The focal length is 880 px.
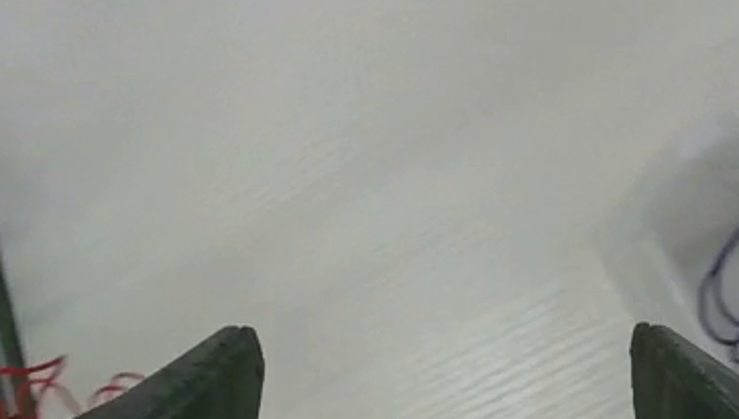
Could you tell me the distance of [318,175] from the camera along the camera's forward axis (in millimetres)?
412

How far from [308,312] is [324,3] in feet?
0.516

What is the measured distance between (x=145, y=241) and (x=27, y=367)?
0.084m

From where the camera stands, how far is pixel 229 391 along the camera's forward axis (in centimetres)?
12.9

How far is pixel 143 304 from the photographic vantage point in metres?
0.426

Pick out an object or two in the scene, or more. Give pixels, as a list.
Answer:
- clear tray (670, 188)

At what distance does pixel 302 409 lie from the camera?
0.377 m

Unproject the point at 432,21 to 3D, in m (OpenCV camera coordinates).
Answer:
(0.031, -0.088, 0.417)

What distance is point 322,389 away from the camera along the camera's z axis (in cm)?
37.6

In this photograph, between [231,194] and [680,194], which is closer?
[680,194]

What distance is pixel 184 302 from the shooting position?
0.418m

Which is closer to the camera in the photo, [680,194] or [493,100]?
[680,194]

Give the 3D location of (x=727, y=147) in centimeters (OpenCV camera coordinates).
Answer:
(11.7, -2.0, 27.8)

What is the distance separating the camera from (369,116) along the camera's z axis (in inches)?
16.24

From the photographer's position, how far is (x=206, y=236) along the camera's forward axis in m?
0.425

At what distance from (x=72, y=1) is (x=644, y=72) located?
32.2 centimetres

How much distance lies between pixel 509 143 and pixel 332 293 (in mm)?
102

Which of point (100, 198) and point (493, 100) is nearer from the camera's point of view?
point (493, 100)
